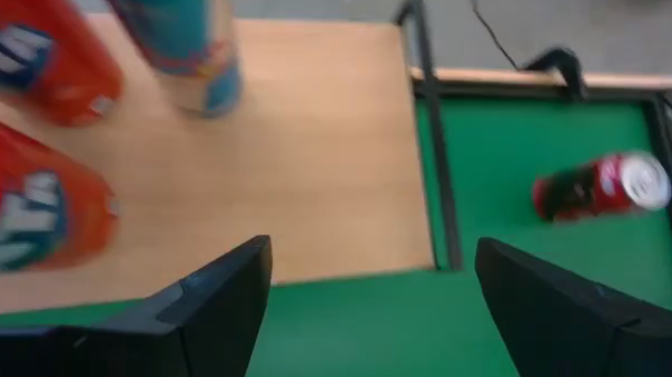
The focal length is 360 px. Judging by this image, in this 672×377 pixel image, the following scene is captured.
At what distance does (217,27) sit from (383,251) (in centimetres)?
17.6

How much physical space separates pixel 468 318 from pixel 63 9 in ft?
1.440

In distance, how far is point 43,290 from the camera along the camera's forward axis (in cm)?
21.7

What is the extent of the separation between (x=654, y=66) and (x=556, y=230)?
71.01 inches

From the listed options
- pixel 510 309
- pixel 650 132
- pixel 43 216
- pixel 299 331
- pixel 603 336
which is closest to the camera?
pixel 603 336

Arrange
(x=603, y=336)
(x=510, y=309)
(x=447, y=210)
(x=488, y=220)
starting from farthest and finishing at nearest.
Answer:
(x=488, y=220)
(x=447, y=210)
(x=510, y=309)
(x=603, y=336)

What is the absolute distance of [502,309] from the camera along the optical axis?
92 millimetres

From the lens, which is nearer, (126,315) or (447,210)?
(126,315)

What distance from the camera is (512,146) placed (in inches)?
18.53

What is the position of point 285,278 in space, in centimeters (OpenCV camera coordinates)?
(-3.4, 6.1, 24.4)

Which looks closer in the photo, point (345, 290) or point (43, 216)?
point (43, 216)

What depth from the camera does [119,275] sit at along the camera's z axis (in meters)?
0.226

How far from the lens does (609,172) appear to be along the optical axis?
34.7 centimetres

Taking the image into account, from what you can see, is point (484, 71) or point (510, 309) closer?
point (510, 309)

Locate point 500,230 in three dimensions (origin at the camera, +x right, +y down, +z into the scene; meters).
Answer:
(0.204, 0.053, 0.442)

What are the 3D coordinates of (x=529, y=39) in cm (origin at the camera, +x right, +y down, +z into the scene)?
(85.7, -66.2, 157.4)

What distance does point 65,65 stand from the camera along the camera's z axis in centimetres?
18.2

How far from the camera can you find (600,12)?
168.5cm

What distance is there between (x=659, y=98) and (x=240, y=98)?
604 millimetres

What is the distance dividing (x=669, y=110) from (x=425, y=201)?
0.503 meters

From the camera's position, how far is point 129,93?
247 millimetres

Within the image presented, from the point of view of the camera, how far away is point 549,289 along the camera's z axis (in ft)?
0.244

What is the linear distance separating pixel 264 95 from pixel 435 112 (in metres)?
0.124
